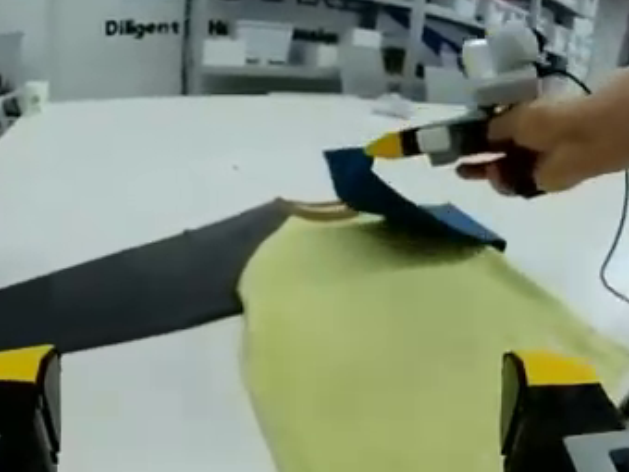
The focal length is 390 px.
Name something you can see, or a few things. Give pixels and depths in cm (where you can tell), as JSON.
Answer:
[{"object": "blue sleeve", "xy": [406, 208], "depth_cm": 46.2}, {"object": "cable", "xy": [605, 263]}, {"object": "yellow shirt", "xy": [393, 378], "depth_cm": 29.5}, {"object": "white table", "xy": [123, 156], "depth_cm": 60.9}]

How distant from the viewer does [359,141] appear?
85.7 centimetres

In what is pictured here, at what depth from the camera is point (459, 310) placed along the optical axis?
0.377 metres

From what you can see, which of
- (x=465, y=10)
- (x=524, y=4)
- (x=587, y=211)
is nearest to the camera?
(x=587, y=211)

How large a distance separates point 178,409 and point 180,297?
124mm

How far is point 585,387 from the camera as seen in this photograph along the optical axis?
0.079 m

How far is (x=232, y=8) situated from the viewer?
239.7 centimetres

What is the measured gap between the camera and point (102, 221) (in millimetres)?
428

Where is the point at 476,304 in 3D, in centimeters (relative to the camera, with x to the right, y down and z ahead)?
(17.1, 7.6, 38.7)

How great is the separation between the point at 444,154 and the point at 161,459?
1.076 feet

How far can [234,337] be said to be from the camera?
313mm

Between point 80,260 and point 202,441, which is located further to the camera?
point 80,260

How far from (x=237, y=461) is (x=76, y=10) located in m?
2.786

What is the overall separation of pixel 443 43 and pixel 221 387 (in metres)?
3.822

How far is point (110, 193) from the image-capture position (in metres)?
0.491

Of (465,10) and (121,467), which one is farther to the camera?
(465,10)

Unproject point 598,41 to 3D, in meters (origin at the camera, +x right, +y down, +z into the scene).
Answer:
(3.964, -2.397, 3.793)

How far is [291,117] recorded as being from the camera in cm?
97.2
